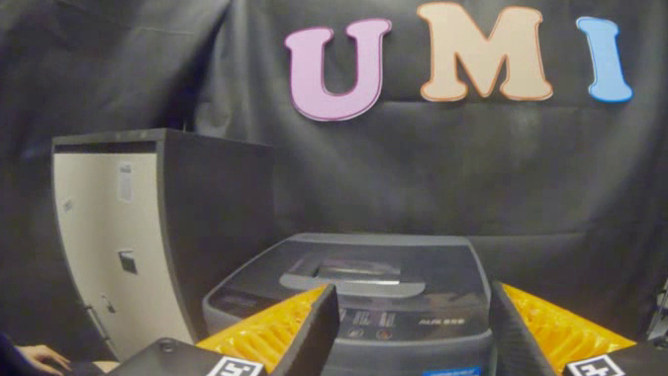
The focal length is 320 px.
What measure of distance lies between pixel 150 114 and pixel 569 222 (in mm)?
1122

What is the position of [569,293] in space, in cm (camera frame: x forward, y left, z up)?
(65.2, -59.3, -34.6)

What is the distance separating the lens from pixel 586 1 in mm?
535

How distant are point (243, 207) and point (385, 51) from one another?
1.691 ft

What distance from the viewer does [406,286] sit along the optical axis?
0.42 meters

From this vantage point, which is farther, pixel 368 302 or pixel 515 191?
pixel 515 191

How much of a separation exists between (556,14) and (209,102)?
3.303 ft

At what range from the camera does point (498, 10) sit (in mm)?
610

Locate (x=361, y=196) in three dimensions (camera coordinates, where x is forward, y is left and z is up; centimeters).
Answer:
(79.2, -6.7, -2.4)

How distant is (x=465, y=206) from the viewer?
70.9cm

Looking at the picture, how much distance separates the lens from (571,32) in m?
0.57

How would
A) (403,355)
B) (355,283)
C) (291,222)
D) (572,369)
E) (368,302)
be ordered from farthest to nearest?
(291,222) → (355,283) → (368,302) → (403,355) → (572,369)

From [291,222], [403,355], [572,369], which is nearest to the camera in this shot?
[572,369]

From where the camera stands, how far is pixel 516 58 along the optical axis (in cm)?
61.3

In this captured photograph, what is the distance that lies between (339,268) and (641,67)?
947mm

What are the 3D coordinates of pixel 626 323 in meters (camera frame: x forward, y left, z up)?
(0.614, -0.851, -0.534)

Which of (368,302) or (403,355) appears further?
(368,302)

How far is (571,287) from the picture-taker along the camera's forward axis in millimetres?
649

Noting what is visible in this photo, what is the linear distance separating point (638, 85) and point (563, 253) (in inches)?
22.46

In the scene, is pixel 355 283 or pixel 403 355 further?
pixel 355 283

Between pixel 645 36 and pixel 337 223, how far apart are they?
3.542 feet

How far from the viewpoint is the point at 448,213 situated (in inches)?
28.50

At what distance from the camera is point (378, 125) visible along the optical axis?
74.9cm
